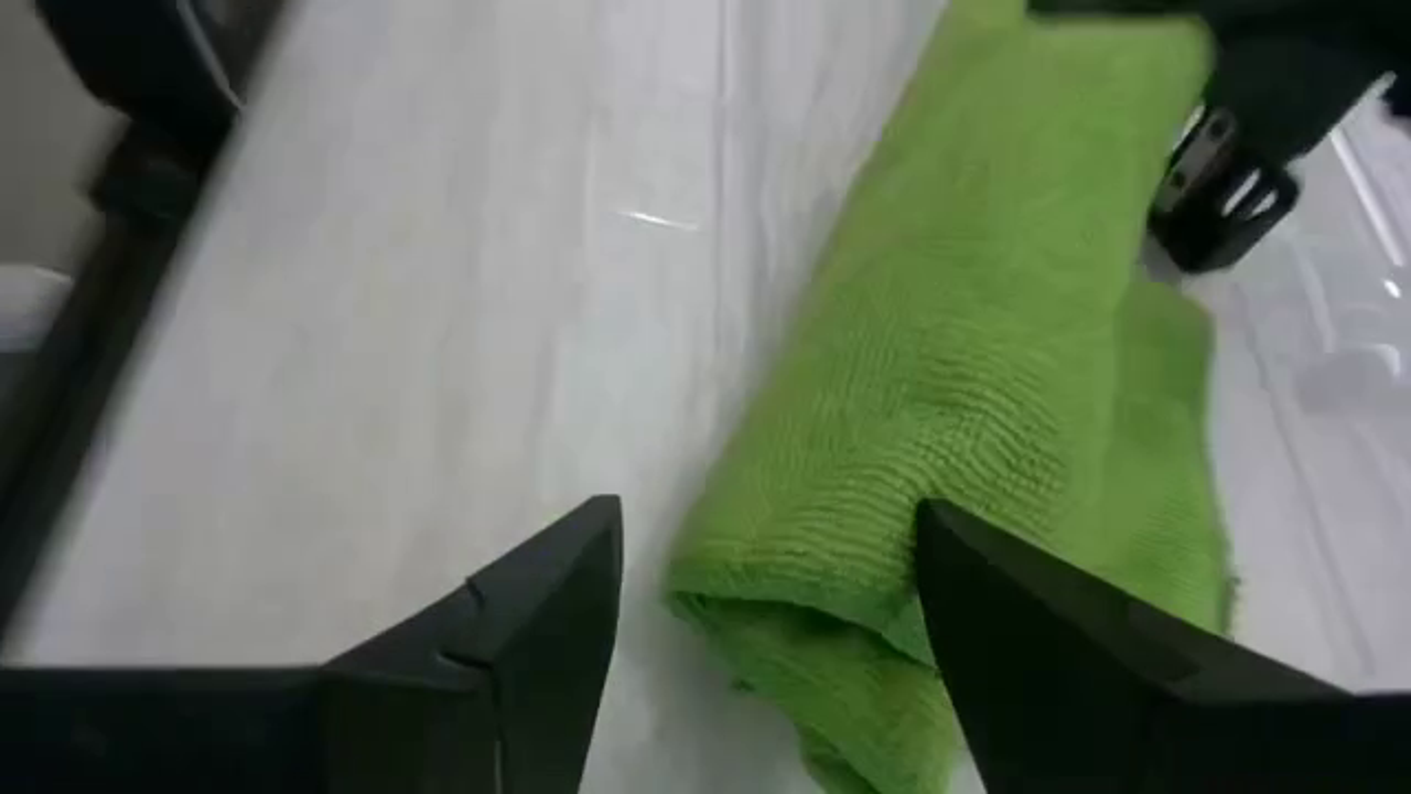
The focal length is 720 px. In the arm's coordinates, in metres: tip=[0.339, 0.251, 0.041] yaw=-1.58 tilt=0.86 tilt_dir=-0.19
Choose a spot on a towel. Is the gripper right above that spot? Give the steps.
Towel: at (986, 378)
Where the gripper would land: (772, 526)
Gap right in the picture: about 0.036 m
Gap up in the picture: about 0.025 m
Picture right, in the arm's axes = (cos(yaw), sin(yaw)) = (cos(-1.58), sin(-1.58)) = (-0.009, -1.000)
Picture up, in the arm's axes = (-sin(yaw), cos(yaw)) = (1.000, -0.009)
Move = gap right * picture right + gap up * picture up = 0.036 * (-0.009, -1.000) + 0.025 * (1.000, -0.009) = (0.025, -0.036) m
New position = tip + move = (0.339, 0.251) + (0.025, -0.036) = (0.364, 0.215) m
Distance to move = sqrt(0.025^2 + (-0.036)^2) = 0.044 m
Lined up (within 0.02 m)? 0.044 >= 0.02, so no
